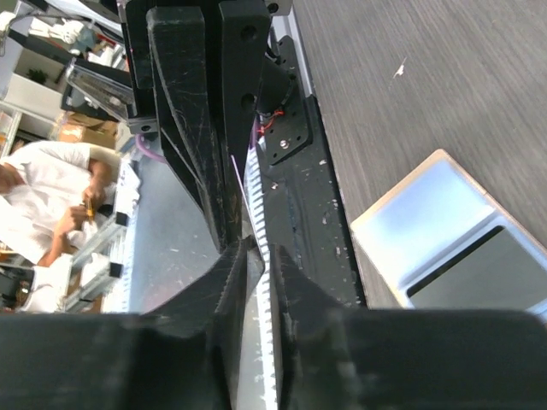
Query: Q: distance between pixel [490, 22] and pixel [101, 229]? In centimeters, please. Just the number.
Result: 77.2
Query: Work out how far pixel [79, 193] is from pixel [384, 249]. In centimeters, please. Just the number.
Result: 145.1
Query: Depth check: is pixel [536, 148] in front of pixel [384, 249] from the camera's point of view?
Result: Yes
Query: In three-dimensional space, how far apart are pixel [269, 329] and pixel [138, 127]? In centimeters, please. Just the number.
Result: 26.1
